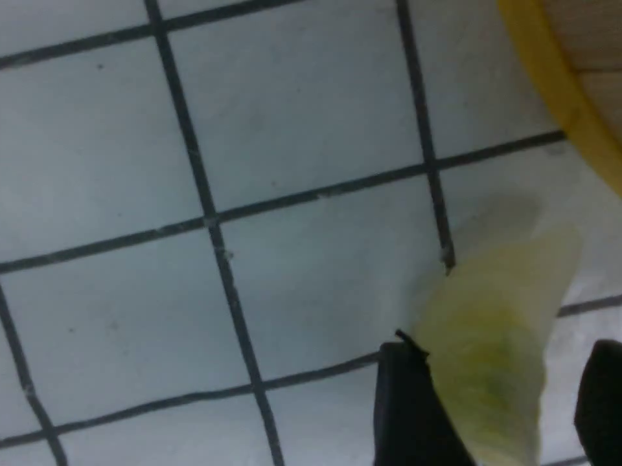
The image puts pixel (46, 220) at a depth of 12 centimeters.
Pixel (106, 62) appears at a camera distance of 12 centimeters.
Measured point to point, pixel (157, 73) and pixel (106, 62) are 1 centimeter apart.
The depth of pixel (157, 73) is 12 centimeters.
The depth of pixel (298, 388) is 14 centimeters.
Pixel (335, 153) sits 13 centimeters from the camera.
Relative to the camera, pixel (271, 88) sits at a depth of 12 centimeters.
